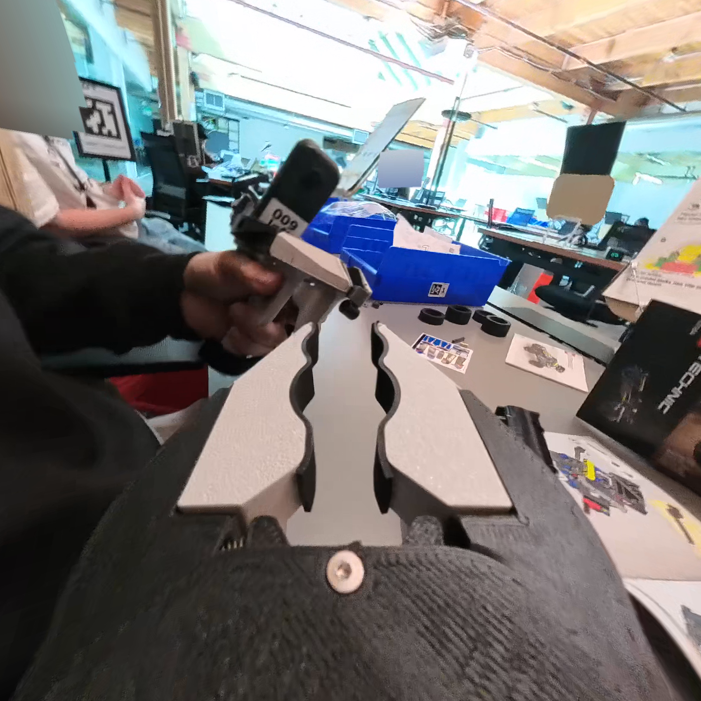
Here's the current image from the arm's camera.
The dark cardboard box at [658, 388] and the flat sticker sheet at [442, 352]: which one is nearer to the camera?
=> dark cardboard box
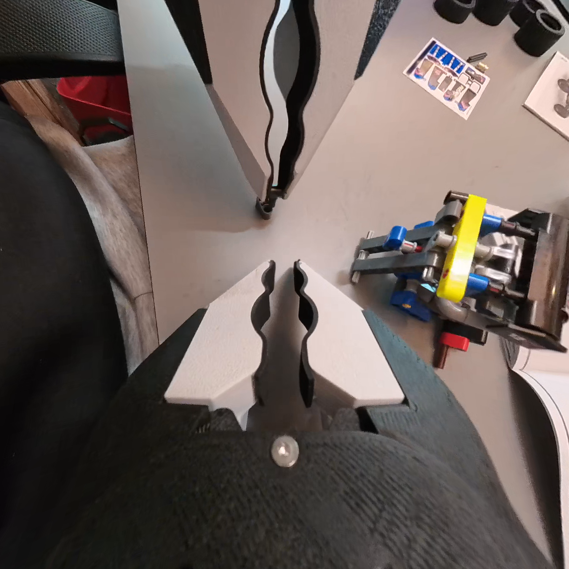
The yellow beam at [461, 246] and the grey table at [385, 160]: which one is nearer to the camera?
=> yellow beam
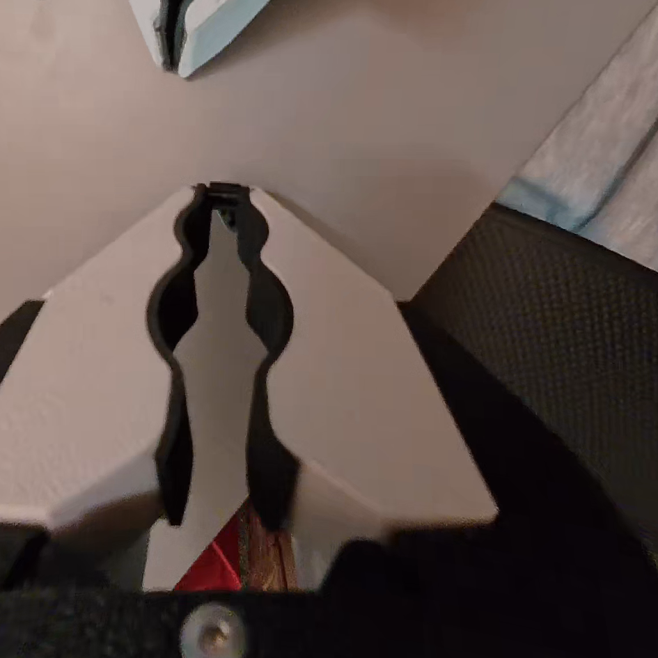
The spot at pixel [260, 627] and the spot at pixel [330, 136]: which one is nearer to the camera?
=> spot at pixel [260, 627]
